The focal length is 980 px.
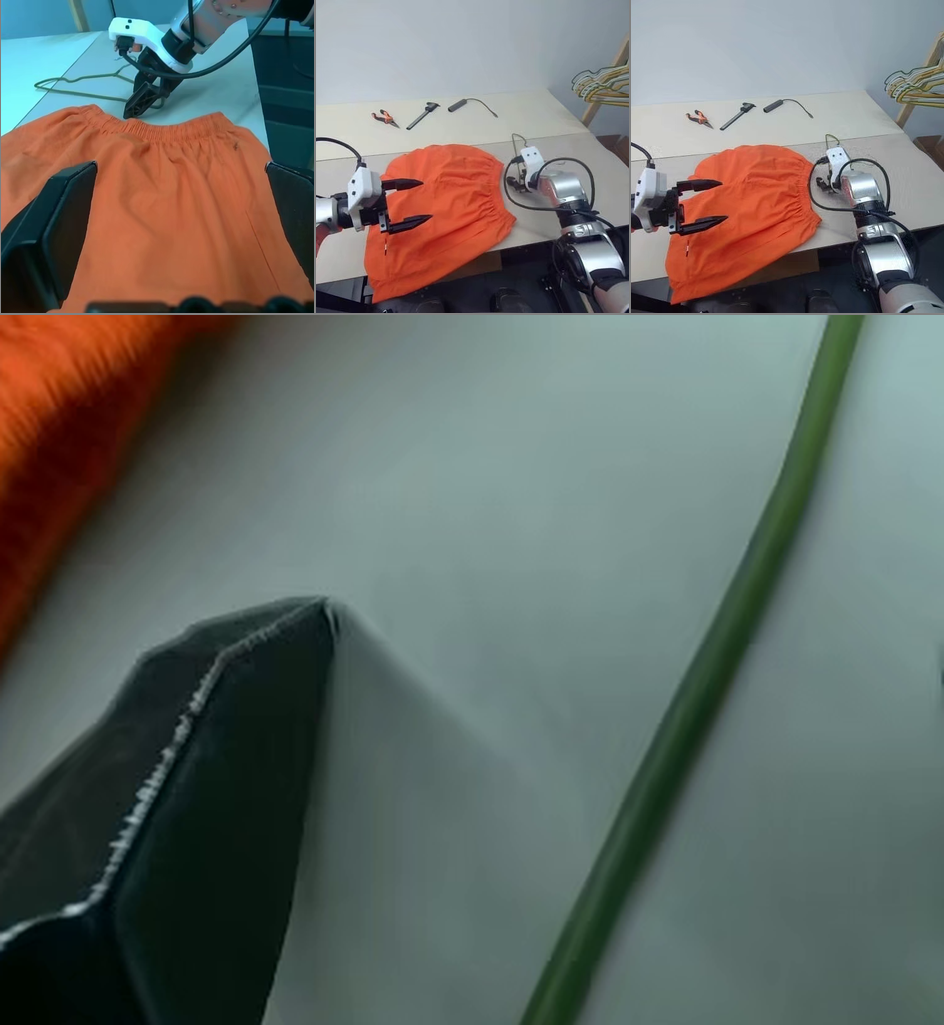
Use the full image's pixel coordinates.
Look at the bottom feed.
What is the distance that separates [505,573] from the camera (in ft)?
0.340

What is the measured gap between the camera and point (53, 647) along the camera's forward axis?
0.346ft

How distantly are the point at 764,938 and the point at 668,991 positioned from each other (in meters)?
0.011

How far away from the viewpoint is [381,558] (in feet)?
0.345

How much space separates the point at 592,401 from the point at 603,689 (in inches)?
1.27

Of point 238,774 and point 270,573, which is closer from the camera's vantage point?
point 238,774

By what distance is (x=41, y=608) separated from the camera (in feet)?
0.348

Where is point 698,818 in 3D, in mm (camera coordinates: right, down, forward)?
(23, 15, 98)

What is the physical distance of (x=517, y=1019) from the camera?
0.316ft

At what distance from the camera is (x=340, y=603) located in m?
0.105

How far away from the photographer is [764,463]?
0.102 m

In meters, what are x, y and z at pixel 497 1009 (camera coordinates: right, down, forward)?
(0.003, 0.032, 0.097)

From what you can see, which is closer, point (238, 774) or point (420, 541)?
point (238, 774)

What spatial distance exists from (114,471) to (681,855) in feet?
0.232

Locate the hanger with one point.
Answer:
[751,578]

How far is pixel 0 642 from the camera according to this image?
0.104 m

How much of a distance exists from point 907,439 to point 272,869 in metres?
0.078
